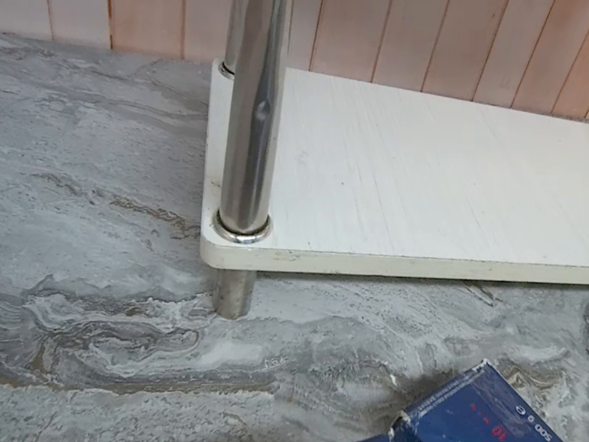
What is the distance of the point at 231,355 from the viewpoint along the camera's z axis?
30.2 cm

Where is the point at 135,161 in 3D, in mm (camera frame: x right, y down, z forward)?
(-113, -41, 411)

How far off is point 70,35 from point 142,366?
0.38 meters

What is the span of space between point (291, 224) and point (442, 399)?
0.397 ft

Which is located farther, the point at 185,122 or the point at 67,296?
the point at 185,122

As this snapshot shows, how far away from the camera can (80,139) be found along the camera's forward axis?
1.372 feet

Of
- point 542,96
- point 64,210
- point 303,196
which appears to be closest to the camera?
point 303,196

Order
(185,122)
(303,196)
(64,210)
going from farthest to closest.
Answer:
(185,122) > (64,210) > (303,196)

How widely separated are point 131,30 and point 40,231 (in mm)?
275

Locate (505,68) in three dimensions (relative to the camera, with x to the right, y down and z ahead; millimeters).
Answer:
(281, -188, 629)

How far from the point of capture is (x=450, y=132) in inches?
15.76

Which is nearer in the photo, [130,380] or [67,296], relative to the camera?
[130,380]

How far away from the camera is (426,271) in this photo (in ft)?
0.97

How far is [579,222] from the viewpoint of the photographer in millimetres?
342

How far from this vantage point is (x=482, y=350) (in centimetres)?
32.7

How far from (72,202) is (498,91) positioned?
1.725 feet

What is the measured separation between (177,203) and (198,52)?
246mm

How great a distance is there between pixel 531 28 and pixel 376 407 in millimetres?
520

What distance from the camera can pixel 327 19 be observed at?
1.865 feet

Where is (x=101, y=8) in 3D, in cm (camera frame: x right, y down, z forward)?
(-17.7, -19.0, 53.9)

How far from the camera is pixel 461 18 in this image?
22.89 inches

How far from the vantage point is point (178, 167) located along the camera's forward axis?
1.357ft
